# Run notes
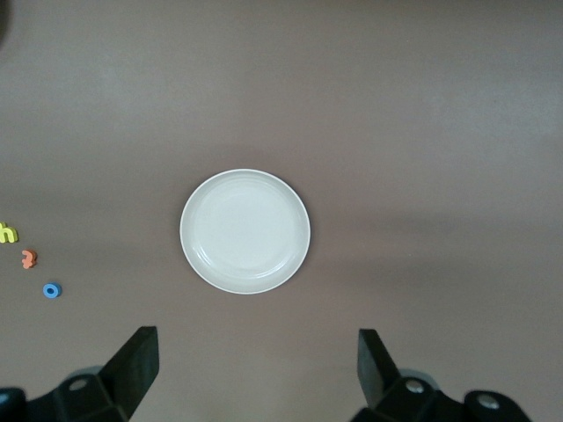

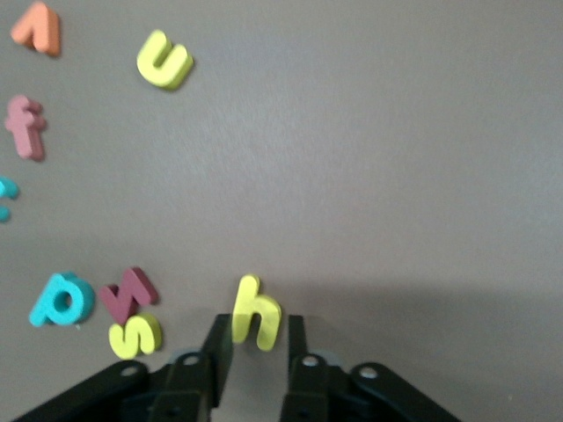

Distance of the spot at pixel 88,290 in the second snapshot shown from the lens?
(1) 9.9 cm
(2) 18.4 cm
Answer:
2
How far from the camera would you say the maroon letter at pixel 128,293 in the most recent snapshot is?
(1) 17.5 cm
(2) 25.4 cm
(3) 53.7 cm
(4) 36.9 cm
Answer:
1
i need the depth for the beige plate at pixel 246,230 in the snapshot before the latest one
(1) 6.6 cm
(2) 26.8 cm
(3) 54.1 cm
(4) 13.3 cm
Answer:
3
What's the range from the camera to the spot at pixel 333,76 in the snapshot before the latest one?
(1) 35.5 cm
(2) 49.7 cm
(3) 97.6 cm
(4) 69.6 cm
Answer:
2
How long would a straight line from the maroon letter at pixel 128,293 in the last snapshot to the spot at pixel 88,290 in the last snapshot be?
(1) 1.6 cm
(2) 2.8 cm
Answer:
2
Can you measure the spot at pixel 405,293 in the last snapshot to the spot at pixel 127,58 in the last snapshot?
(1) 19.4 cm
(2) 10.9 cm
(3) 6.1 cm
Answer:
1
